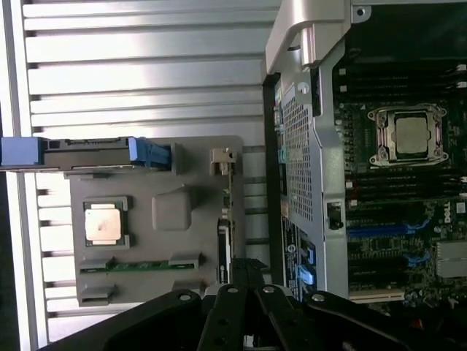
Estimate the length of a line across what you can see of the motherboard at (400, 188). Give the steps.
Actual size: about 29.4 cm
Endpoints: (400, 63), (400, 300)
Size in the image = 300 - 63 = 237 px
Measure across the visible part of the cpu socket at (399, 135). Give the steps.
Actual size: about 8.4 cm
Endpoints: (376, 136), (441, 134)
Size in the image = sqrt((441 - 376)^2 + (136 - 134)^2) = 65 px
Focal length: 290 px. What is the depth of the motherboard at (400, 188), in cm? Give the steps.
Distance from the camera = focal length * actual size / size in the image = 290 * 29.4 / 237 = 36.0 cm
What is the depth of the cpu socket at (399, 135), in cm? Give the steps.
Distance from the camera = focal length * actual size / size in the image = 290 * 8.4 / 65 = 37.5 cm
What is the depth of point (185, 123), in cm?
37.1
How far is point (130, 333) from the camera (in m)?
0.082
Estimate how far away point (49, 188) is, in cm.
36.6
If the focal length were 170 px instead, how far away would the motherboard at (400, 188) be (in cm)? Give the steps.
Distance from the camera = focal length * actual size / size in the image = 170 * 29.4 / 237 = 21.1 cm
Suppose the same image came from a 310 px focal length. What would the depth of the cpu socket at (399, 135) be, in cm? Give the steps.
Distance from the camera = focal length * actual size / size in the image = 310 * 8.4 / 65 = 40.1 cm
